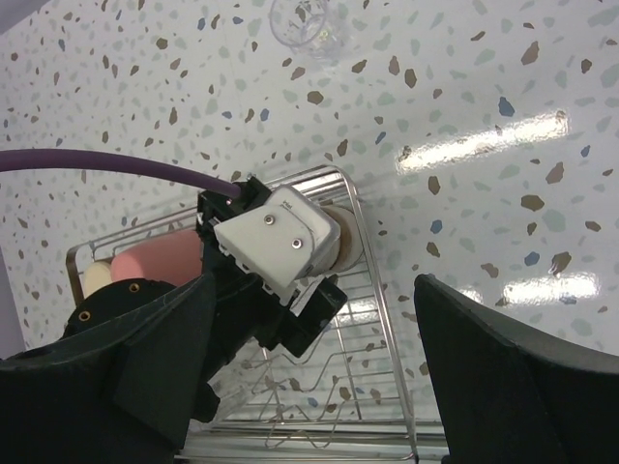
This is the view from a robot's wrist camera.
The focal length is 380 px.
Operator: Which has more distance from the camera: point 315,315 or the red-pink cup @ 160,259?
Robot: the red-pink cup @ 160,259
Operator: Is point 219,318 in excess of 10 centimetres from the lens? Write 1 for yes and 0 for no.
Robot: 1
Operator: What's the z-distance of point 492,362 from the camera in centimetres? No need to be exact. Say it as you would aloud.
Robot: eight centimetres
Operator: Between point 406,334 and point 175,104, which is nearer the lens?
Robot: point 406,334
